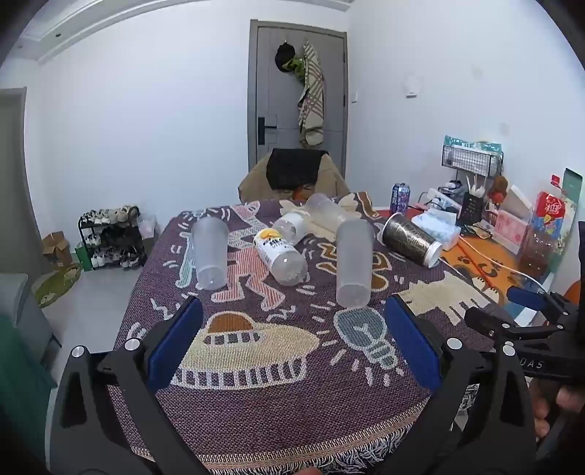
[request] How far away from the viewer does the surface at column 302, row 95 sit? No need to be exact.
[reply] 160 centimetres
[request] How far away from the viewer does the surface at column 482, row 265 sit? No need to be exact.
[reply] 44 centimetres
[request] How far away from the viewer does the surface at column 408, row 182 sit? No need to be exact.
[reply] 126 centimetres
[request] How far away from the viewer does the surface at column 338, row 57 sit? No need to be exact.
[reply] 156 centimetres
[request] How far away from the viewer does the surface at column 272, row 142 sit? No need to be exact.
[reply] 178 centimetres
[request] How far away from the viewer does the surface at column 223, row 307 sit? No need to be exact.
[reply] 34 centimetres
